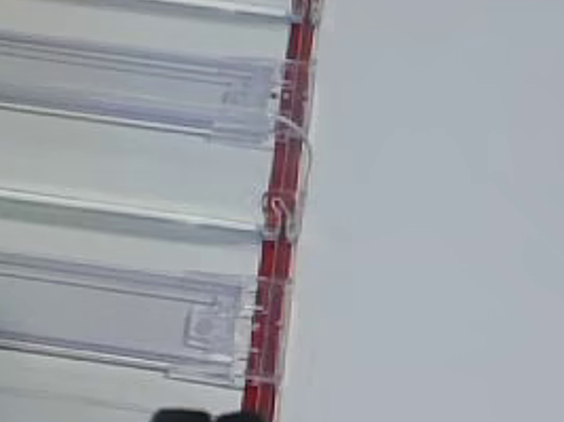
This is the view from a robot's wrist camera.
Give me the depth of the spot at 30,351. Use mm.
It's roughly 333 millimeters from the lens.
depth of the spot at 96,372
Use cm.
I'd say 33.0 centimeters.
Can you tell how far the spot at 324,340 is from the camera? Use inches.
Close to 13.5 inches.
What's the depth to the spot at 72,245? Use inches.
Close to 14.2 inches.
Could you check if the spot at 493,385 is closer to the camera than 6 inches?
No.
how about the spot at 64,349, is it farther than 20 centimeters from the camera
Yes.
